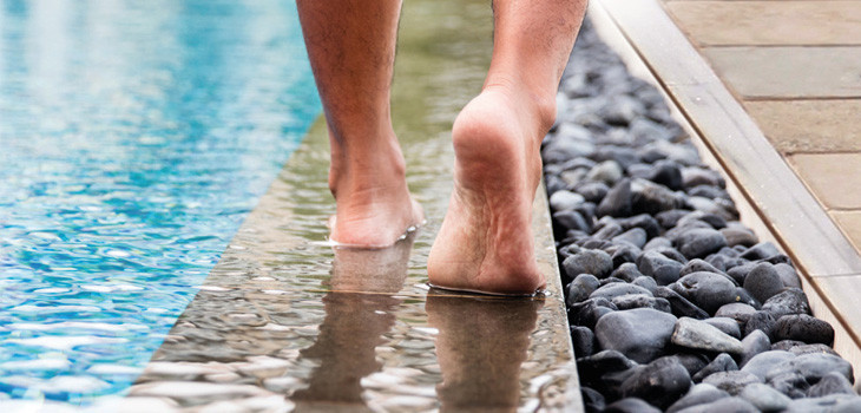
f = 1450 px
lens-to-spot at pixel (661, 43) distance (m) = 1.6
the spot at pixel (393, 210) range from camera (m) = 1.5
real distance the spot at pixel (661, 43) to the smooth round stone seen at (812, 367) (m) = 0.6
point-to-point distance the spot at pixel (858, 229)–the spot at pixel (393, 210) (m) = 0.5
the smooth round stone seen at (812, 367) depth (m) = 1.1
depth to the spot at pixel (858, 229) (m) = 1.3
